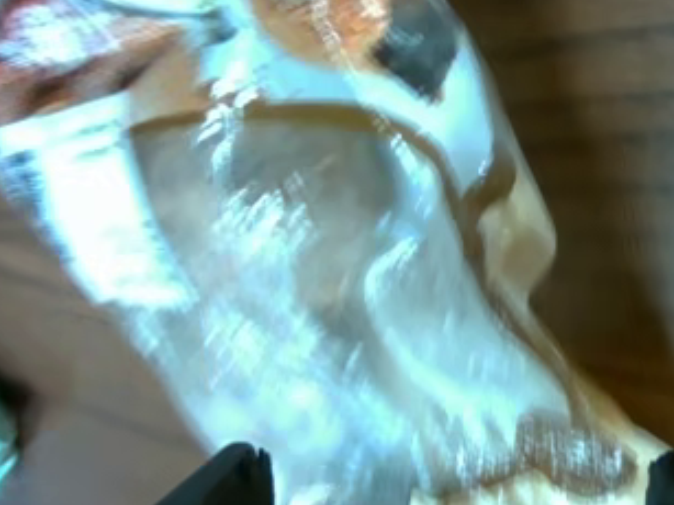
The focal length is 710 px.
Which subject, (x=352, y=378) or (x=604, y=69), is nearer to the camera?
(x=604, y=69)

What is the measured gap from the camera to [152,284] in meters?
0.144

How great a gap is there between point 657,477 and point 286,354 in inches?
2.94

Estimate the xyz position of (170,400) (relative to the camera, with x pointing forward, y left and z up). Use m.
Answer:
(0.247, 0.052, -0.048)

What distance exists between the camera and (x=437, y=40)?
99mm

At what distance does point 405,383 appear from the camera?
0.132 m

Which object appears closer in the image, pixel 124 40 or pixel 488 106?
pixel 488 106

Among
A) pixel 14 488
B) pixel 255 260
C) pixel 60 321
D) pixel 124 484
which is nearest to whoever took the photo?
pixel 255 260

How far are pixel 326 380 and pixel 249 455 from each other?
0.161 ft

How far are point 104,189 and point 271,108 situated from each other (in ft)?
0.132

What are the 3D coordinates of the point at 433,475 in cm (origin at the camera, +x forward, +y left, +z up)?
(14.2, -2.0, -4.4)

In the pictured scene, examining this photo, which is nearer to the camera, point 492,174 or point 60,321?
point 492,174

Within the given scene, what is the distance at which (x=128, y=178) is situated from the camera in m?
0.132

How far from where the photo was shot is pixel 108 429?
292 mm

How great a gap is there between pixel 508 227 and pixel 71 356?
0.670 feet

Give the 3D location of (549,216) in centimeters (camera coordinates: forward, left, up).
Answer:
(12.1, -3.7, 0.6)

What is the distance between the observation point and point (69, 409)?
0.302 m

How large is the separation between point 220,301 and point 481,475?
60 mm

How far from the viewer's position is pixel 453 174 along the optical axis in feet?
0.347

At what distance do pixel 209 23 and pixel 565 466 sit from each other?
0.099 meters

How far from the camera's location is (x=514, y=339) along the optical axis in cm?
11.6

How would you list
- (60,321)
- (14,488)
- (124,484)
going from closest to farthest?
(60,321), (124,484), (14,488)

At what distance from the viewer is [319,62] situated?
0.107m
